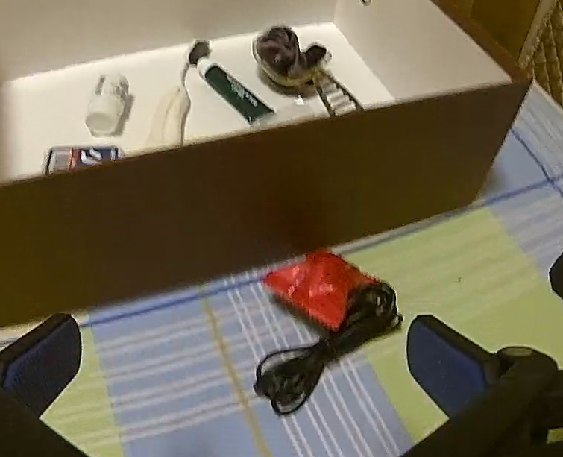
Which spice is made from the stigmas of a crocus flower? Saffron.
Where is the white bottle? The white bottle is in the open box.
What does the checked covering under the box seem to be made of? It seems to be made of fabric.
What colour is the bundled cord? Black.
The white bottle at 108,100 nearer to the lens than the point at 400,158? no
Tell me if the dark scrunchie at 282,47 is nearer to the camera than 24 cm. no
